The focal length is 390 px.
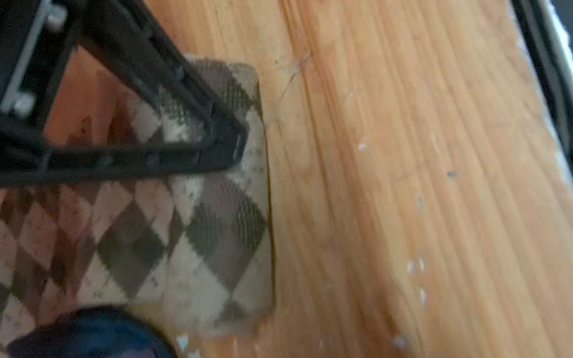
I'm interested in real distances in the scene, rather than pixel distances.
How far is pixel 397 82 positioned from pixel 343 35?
2.5 centimetres

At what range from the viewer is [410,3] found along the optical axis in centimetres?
13.0

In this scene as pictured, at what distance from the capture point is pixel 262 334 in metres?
0.152

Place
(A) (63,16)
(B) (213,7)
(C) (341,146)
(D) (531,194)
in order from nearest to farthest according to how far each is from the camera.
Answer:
1. (A) (63,16)
2. (D) (531,194)
3. (C) (341,146)
4. (B) (213,7)

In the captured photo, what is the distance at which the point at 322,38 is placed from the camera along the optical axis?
0.143m

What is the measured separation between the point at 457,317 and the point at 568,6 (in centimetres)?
9.0

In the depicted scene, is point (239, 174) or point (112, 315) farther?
point (112, 315)

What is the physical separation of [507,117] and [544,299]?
4.9cm

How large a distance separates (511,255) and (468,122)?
3.8 centimetres

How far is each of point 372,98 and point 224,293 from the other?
0.254 ft

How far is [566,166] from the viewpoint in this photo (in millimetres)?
112

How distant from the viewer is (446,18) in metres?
0.125

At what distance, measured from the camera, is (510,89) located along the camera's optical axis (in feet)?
0.386

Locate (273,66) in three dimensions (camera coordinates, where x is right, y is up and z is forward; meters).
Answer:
(-0.005, 0.041, 0.151)

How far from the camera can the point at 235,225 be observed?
0.422ft

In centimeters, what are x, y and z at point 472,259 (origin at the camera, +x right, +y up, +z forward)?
(5.5, -2.2, 12.2)

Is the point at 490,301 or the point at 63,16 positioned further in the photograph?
the point at 490,301

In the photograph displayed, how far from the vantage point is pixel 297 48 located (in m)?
0.147

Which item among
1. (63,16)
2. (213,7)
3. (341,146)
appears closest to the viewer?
(63,16)

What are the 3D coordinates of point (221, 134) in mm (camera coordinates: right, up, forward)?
(-22, 14, 131)

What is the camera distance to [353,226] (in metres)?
0.137

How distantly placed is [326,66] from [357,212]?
1.97 inches
